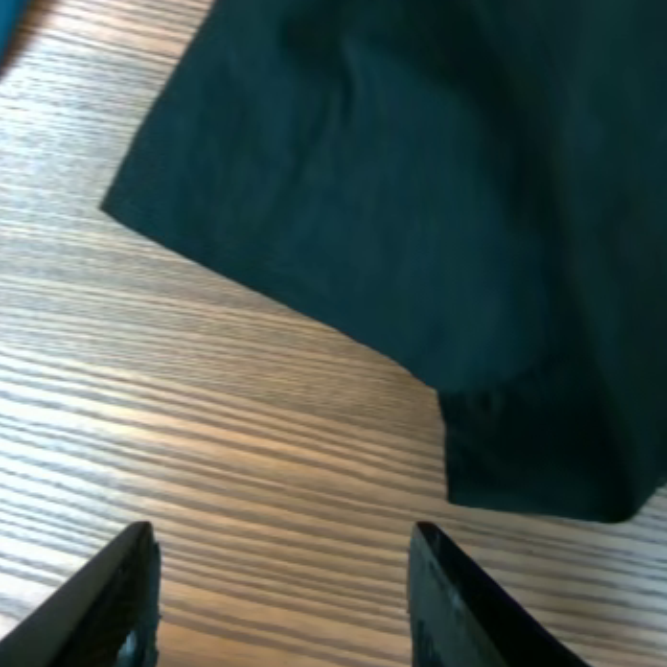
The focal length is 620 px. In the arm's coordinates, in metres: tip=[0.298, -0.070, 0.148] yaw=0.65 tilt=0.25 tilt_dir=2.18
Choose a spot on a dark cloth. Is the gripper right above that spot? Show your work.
Dark cloth: at (552, 181)
Where the gripper would land: (281, 335)
Offset right in the picture ≈ 0.104 m
Offset up in the picture ≈ 0.062 m
Picture right, in the arm's axes = (cos(yaw), sin(yaw)) = (cos(0.65), sin(0.65)) = (0.796, 0.605)
Picture up, in the arm's axes = (-sin(yaw), cos(yaw)) = (-0.605, 0.796)
Move = offset right × picture right + offset up × picture up = 0.104 × (0.796, 0.605) + 0.062 × (-0.605, 0.796) = (0.045, 0.112) m
New position = tip + move = (0.298, -0.070) + (0.045, 0.112) = (0.343, 0.042) m
Distance to move = √(0.045² + 0.112²) = 0.121 m
Lined up (within 0.02 m)? 0.121 ≥ 0.02, so no
